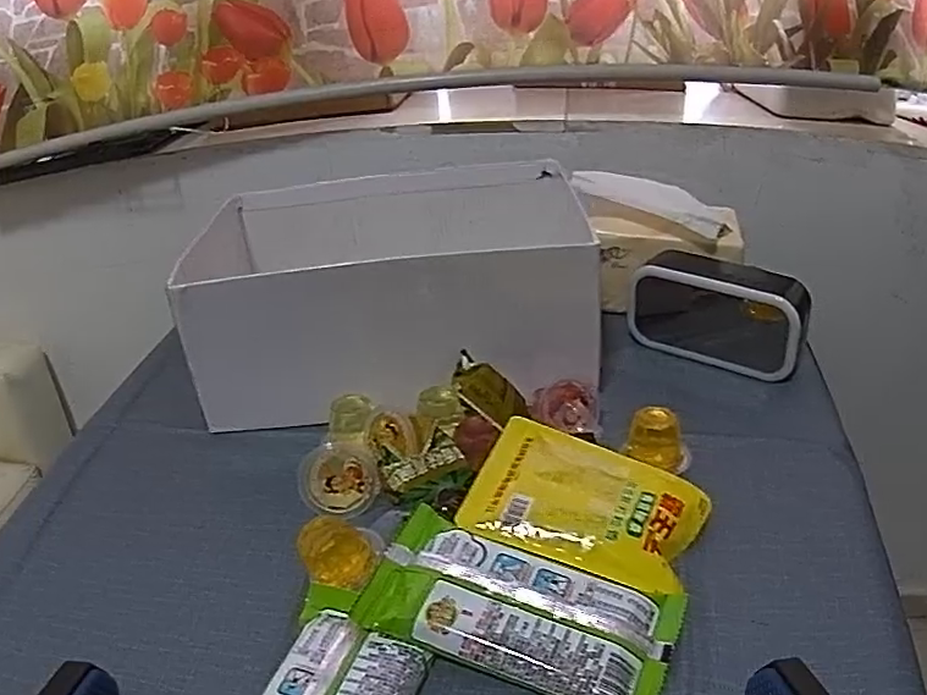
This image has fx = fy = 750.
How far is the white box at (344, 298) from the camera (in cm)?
49.4
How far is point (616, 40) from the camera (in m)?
0.650
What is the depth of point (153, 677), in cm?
36.2
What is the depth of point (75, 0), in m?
0.653
